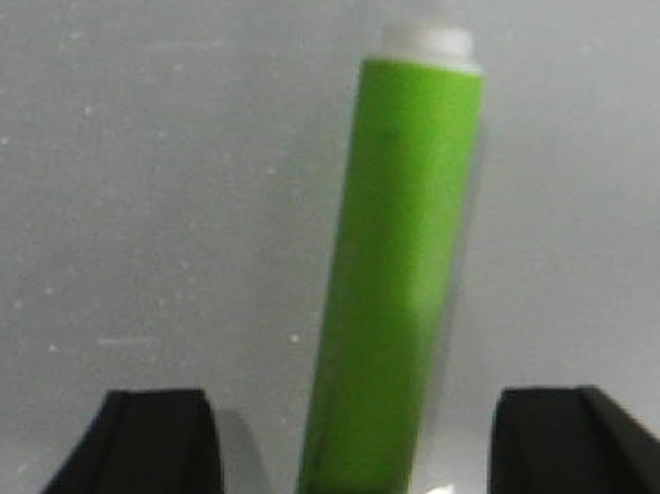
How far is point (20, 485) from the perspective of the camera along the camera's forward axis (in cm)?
12.8

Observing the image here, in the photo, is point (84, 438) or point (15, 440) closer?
point (84, 438)

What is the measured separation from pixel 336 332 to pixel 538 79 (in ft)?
0.146

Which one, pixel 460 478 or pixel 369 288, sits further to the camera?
pixel 460 478

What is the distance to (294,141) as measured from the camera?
122 mm

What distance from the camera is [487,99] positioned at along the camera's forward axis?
122 millimetres

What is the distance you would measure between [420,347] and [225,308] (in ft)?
0.095

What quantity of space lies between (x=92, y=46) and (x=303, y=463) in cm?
6.2

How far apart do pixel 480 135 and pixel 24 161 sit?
62mm

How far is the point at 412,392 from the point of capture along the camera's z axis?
11.4cm

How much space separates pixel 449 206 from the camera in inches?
4.36

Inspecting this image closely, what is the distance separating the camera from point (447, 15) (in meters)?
0.120

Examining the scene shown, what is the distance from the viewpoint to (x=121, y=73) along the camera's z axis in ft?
0.391

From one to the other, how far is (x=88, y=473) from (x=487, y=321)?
59 mm

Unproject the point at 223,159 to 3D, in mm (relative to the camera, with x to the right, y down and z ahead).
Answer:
(-14, -12, 122)

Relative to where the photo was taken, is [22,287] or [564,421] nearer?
[564,421]

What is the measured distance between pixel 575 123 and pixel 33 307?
78 mm

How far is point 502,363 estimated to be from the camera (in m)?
0.128

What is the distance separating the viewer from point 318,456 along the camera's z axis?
0.378 feet

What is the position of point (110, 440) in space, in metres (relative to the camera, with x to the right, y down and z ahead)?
(-0.024, 0.021, 0.099)

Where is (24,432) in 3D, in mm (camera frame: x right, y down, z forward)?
(-42, 26, 127)
